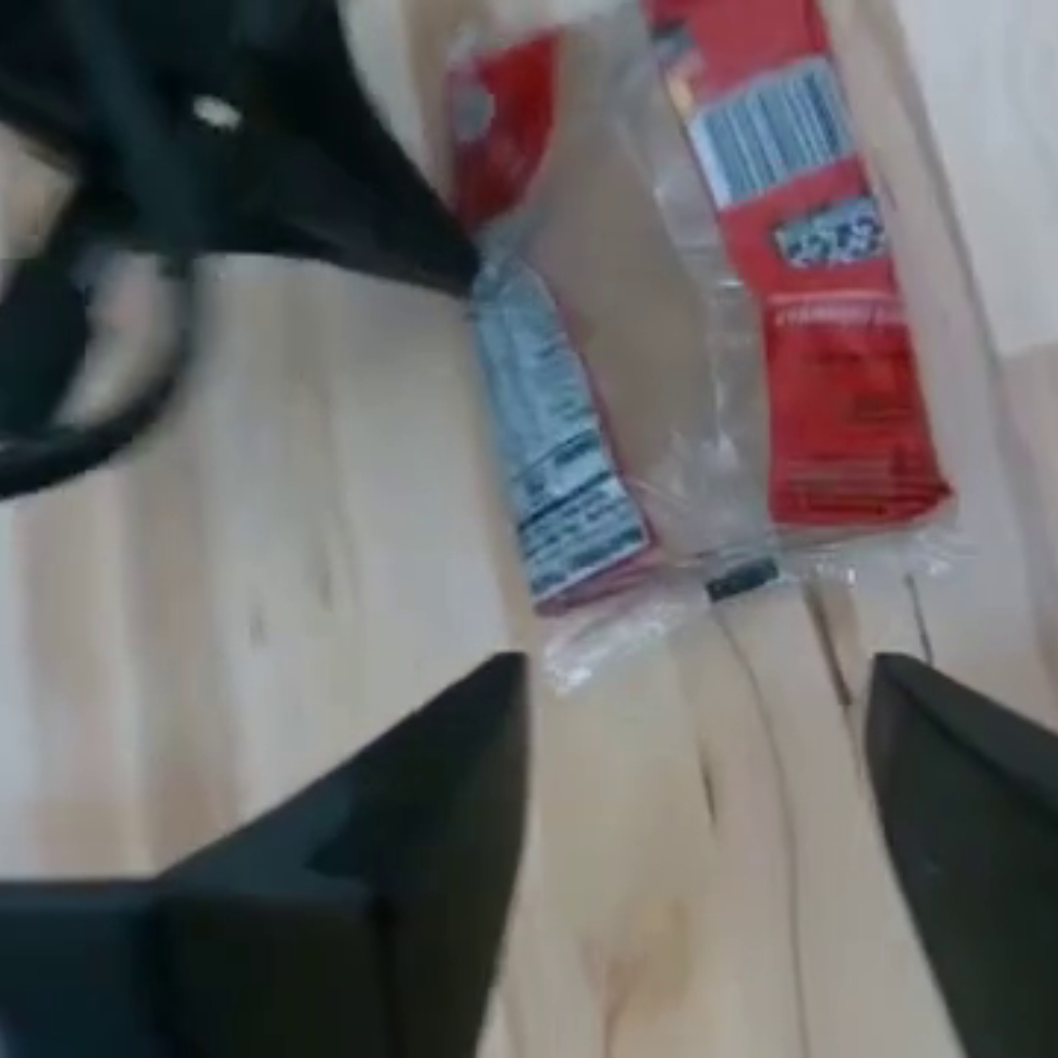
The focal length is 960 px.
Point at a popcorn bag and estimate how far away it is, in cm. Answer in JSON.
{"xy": [697, 342], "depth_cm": 24.6}
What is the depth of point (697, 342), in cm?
24.6
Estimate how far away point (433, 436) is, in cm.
27.1
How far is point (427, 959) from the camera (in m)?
0.07
